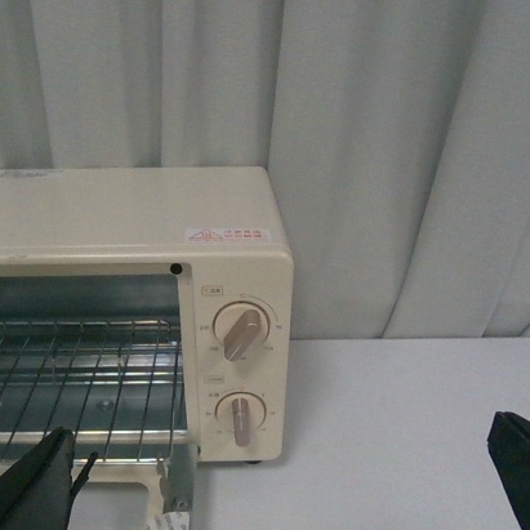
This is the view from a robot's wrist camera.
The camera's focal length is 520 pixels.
Would you mind estimating how wide the knobs at (x=244, y=333) is?
(A) 5 centimeters
(B) 3 centimeters
B
how far away is the knobs at (x=244, y=333) from the camera in this shot
(A) 21 centimeters
(B) 14 centimeters
(C) 33 centimeters
C
